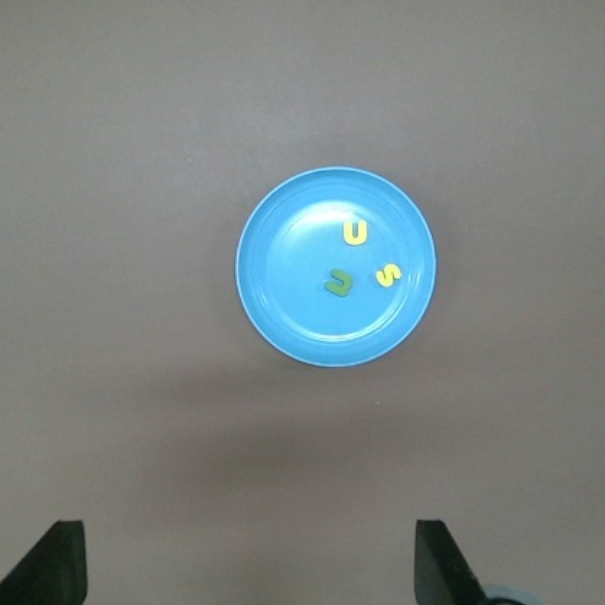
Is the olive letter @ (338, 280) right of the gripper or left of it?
Right.

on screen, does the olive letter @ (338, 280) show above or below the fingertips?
In the picture, the olive letter @ (338, 280) is above the fingertips.

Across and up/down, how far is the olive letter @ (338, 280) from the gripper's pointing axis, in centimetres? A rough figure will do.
Right 6 centimetres, then up 7 centimetres.

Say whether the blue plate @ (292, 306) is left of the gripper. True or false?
False.

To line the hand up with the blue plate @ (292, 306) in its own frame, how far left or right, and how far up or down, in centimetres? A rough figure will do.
Right 1 centimetre, then up 4 centimetres.

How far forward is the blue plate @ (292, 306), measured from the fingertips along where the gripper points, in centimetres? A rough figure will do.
42 centimetres.

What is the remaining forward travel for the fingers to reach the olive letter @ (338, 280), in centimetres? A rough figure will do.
42 centimetres.

